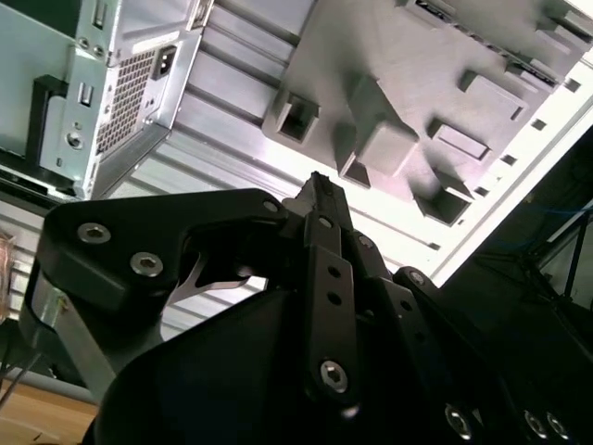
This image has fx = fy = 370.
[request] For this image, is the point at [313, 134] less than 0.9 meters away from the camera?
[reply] Yes.
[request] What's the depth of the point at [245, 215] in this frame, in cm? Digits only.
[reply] 10.9
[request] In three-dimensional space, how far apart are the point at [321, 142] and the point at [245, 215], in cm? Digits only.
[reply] 25.6
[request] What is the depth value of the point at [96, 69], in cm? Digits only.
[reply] 16.8
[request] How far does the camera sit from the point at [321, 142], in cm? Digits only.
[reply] 35.2
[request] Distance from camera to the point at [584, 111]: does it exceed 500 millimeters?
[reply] No.
